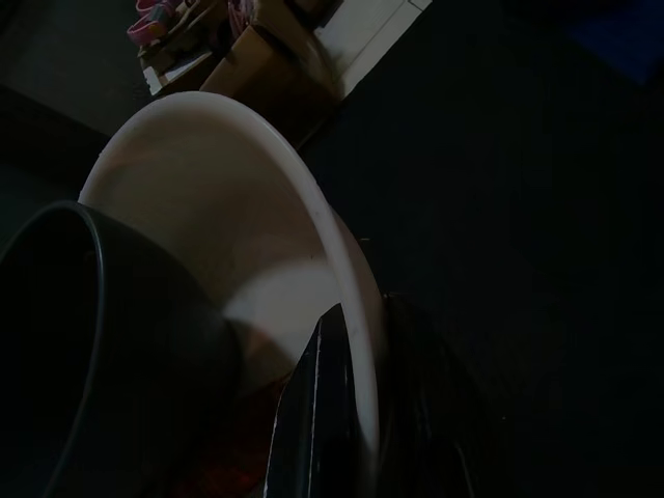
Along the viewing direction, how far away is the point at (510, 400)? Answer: Around 620mm
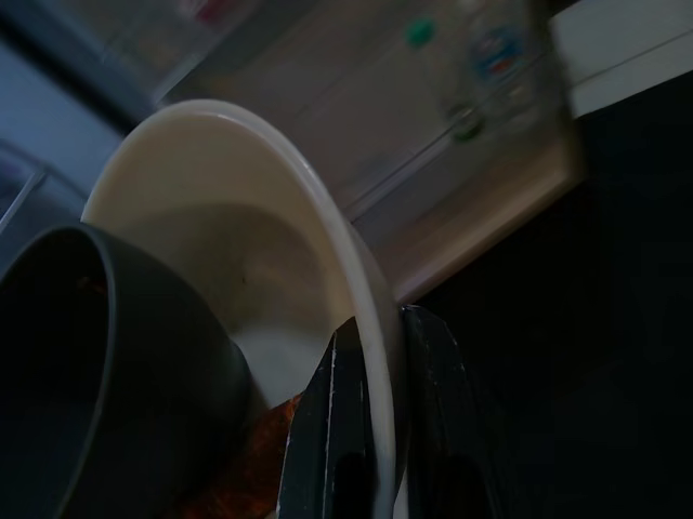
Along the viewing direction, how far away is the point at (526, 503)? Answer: Around 64mm
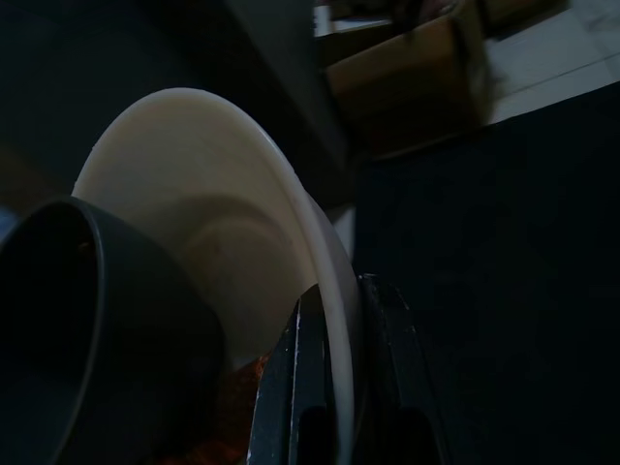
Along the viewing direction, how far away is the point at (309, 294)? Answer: Around 90mm
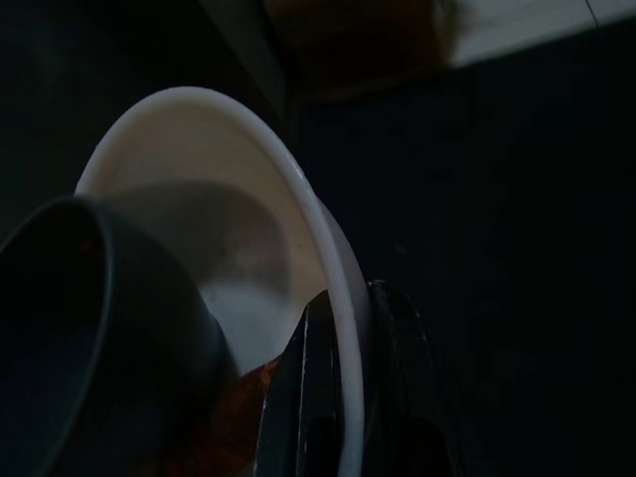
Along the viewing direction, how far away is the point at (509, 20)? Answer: Around 930mm
